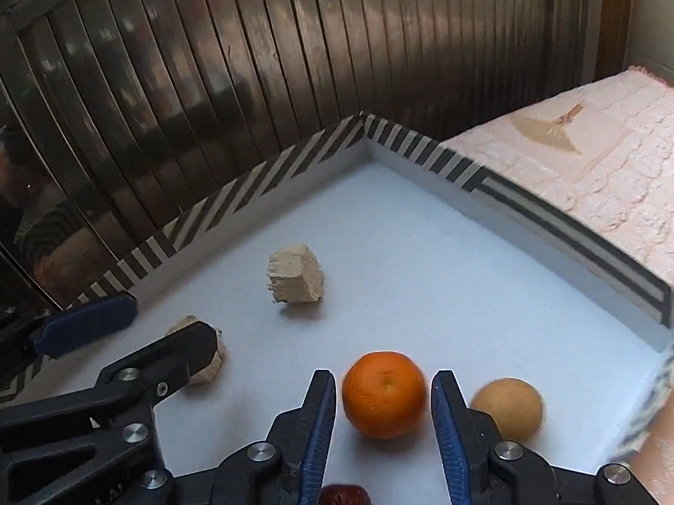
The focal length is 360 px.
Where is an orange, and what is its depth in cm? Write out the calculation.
Pixel: (385, 389)
Opposite edges: (384, 351), (384, 439)
Size in the image = 439 - 351 = 88 px
True size ≈ 3.2 cm
Distance = focal length * true size / size in the image = 360 * 3.2 / 88 = 13.1 cm
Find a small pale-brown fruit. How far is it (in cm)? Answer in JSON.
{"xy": [513, 402], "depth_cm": 11.1}
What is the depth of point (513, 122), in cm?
26.4
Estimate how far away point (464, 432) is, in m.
0.085
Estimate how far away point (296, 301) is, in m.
0.165
